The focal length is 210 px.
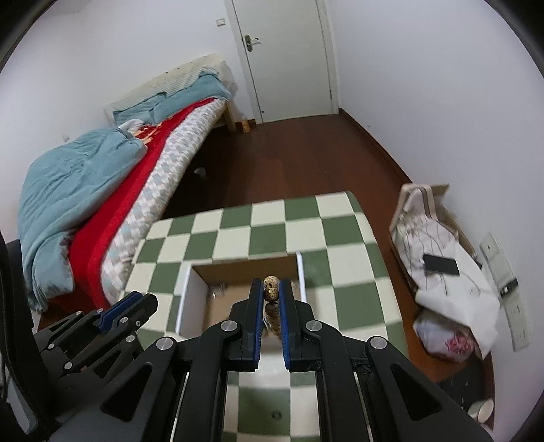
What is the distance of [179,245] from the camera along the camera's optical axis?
46.0cm

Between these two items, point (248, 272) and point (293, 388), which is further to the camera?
point (248, 272)

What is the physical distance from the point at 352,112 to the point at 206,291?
2009 millimetres

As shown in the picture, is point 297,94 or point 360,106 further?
point 297,94

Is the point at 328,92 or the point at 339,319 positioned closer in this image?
the point at 339,319

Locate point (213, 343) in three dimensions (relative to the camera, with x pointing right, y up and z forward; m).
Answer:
(-0.020, -0.040, 0.066)

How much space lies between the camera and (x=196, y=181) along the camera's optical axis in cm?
150.6

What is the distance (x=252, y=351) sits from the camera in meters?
0.07

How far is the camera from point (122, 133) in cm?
86.5

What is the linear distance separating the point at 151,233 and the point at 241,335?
53.7cm

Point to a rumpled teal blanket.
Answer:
(75,184)

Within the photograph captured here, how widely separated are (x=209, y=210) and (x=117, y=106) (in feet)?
6.54

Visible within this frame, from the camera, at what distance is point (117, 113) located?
5.531 ft

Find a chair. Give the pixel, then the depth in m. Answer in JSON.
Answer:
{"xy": [428, 211], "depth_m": 0.647}

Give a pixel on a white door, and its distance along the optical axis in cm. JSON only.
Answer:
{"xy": [286, 58], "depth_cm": 153.6}

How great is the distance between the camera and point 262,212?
1.567ft

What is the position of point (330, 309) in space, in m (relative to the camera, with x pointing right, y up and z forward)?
(0.094, -0.123, 0.304)

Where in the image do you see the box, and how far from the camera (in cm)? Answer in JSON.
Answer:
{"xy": [245, 269], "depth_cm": 33.0}

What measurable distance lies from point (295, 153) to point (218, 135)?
1.09 meters

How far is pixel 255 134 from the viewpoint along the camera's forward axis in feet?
6.34

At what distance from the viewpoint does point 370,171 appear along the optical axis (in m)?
1.23

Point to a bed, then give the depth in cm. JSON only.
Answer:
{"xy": [146, 170], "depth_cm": 72.1}
